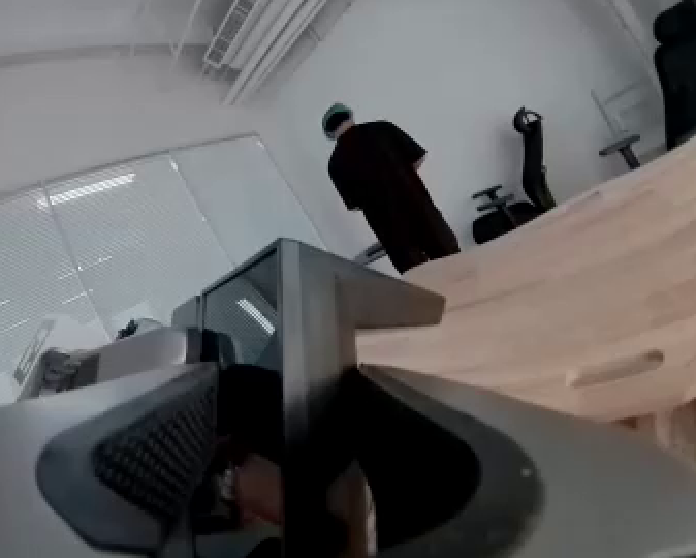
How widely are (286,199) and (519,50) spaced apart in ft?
8.045

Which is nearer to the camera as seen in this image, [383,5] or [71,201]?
[71,201]

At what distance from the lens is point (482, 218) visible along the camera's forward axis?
2.291 m

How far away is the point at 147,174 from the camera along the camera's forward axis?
6.734ft

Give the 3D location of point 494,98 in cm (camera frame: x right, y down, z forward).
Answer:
(117.0, -129.6, 207.4)

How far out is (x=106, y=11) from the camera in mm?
1402

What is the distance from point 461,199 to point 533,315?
218.4 cm

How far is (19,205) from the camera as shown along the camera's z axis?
1320 mm

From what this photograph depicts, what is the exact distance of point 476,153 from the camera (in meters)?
2.332

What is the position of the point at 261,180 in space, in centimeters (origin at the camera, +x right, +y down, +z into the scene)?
(-84.9, -96.7, 290.4)

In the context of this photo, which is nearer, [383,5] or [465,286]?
[465,286]

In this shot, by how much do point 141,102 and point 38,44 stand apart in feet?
3.426

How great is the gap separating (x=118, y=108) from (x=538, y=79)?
11.058 feet

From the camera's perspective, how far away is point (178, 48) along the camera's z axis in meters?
1.865

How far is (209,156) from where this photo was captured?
99.09 inches

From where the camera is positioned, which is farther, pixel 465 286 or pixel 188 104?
pixel 188 104

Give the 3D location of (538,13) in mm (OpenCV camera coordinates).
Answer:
(1469, -1752, 1622)

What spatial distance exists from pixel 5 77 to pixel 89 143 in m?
0.982

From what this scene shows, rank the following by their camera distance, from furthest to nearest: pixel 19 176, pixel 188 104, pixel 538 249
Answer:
1. pixel 188 104
2. pixel 19 176
3. pixel 538 249

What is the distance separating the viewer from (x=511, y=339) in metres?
0.550

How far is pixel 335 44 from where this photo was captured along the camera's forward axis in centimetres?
239.3

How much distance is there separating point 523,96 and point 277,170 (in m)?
2.379

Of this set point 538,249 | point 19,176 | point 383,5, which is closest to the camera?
point 538,249
